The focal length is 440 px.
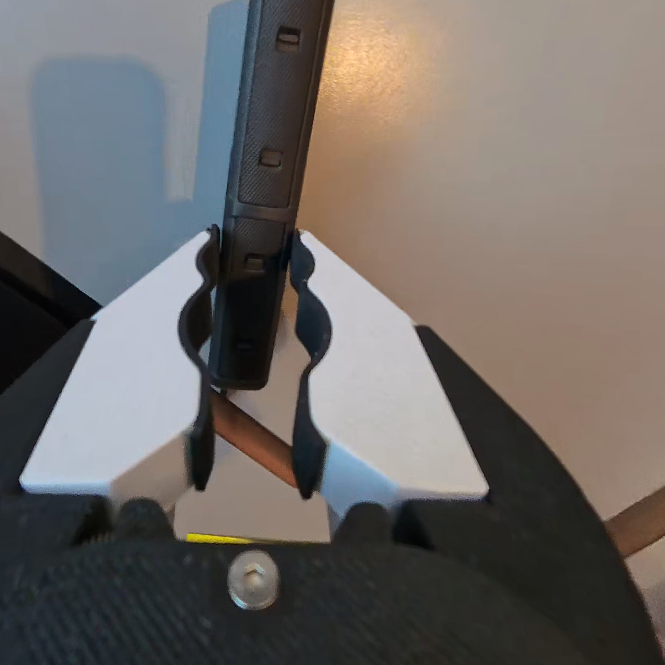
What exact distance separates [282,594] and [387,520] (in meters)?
0.017

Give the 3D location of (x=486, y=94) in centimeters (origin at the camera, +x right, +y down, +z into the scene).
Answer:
(6.1, -9.8, 18.3)

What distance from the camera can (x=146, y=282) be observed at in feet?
0.324

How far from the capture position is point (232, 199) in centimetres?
12.2

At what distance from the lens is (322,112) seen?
0.168 meters

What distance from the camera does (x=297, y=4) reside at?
0.101m

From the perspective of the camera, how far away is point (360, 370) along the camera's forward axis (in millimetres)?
86

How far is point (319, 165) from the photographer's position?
179mm

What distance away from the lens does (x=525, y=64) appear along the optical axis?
18.0cm

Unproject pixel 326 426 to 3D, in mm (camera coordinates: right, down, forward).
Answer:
(-2, 15, 75)

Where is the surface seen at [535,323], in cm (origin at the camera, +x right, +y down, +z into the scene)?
(9.7, -0.7, 24.4)

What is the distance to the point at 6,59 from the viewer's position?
0.439 feet

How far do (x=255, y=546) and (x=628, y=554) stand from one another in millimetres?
401

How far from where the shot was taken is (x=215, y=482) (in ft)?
0.852
